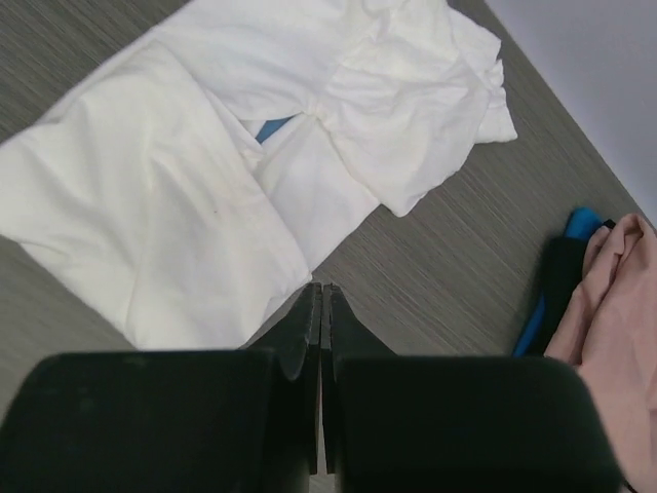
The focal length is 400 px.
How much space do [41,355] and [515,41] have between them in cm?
52.7

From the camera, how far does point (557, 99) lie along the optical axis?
0.459m

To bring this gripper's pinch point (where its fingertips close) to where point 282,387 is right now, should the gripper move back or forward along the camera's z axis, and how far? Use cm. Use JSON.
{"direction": "back", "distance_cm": 10.5}

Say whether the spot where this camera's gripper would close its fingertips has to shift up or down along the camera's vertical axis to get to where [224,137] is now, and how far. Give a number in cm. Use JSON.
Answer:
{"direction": "up", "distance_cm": 9.9}

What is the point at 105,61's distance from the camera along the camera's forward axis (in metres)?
0.287

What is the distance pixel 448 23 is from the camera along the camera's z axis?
37.7 centimetres

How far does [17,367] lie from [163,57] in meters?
0.233

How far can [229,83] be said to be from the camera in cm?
31.0

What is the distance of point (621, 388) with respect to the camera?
381 mm

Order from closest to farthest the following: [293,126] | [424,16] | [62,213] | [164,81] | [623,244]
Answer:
[62,213] → [164,81] → [293,126] → [424,16] → [623,244]

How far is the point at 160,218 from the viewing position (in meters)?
0.282

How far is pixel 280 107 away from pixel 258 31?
0.214 feet

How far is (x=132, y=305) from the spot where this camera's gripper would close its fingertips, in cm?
17.2

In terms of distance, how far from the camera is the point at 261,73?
0.320 m

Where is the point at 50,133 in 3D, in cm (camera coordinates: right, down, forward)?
(-18.1, -7.3, 25.7)

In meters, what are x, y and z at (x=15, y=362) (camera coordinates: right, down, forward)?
(-0.210, 0.077, 0.266)

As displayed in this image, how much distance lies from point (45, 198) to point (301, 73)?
208 millimetres

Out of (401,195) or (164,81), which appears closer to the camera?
(164,81)

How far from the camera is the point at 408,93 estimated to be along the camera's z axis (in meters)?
0.353

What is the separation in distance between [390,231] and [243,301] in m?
0.150

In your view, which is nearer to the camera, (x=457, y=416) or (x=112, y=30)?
(x=457, y=416)

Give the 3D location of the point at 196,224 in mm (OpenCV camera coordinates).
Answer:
(-97, -16, 292)

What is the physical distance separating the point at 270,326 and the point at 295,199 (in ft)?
0.345

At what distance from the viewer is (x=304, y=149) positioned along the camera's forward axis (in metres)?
0.335

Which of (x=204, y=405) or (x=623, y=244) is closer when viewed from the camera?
(x=204, y=405)

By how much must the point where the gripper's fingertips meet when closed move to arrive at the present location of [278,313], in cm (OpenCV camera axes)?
(-3.9, 3.7, 18.0)

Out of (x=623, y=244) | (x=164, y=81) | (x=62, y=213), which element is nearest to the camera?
(x=62, y=213)
